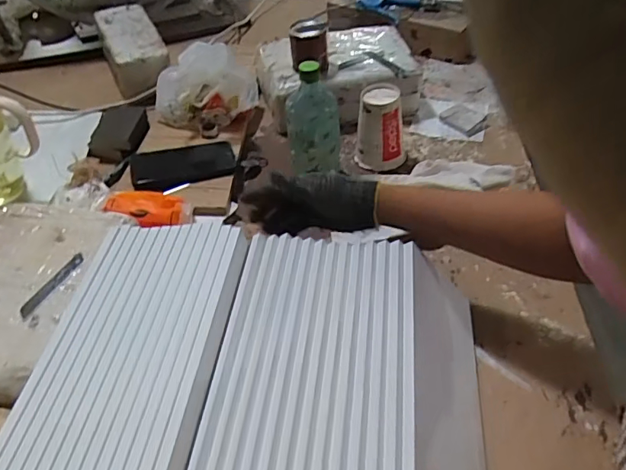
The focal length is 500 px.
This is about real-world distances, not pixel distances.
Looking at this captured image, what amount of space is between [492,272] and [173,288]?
1.372 feet

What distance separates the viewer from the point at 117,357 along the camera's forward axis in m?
0.524

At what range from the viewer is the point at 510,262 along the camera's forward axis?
1.790ft

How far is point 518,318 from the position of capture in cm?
64.3

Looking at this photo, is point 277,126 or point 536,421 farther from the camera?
point 277,126

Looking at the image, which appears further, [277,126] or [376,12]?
[376,12]

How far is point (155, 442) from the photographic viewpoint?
49.1cm

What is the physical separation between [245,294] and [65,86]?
30.66 inches

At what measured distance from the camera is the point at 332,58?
92.0 centimetres

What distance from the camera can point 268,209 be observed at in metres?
0.651

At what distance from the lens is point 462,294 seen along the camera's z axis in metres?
0.664

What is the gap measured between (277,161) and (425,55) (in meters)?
0.428

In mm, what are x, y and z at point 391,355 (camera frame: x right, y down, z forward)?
(82, 126, 526)

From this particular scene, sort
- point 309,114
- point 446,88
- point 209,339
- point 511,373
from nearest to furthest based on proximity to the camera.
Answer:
point 209,339 < point 511,373 < point 309,114 < point 446,88

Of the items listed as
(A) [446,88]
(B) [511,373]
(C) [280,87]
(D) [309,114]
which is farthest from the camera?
(A) [446,88]

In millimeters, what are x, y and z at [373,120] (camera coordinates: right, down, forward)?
(94, -179, 791)

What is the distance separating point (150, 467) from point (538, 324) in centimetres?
47.8

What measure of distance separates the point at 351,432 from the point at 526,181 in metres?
0.522

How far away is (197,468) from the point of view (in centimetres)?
48.3

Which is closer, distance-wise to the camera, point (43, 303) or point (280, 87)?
point (43, 303)

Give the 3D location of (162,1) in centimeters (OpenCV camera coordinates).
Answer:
(-38.4, -59.2, 126.9)

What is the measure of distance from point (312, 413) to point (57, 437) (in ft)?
0.818

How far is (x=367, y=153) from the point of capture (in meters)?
0.825
